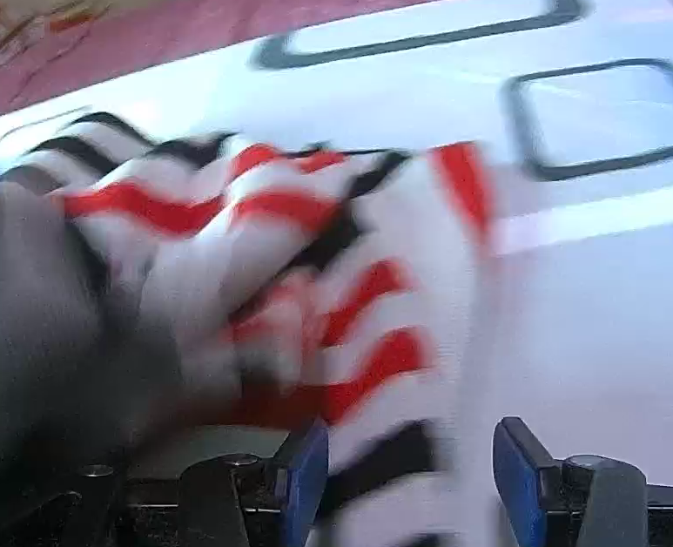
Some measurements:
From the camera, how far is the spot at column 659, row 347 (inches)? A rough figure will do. About 8 in
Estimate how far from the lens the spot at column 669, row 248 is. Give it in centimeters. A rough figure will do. About 23 cm
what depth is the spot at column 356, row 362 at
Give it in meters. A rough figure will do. About 0.21 m
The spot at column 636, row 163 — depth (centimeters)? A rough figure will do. About 27 cm
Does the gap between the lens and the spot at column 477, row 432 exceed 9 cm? Yep
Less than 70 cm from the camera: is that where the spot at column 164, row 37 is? Nope
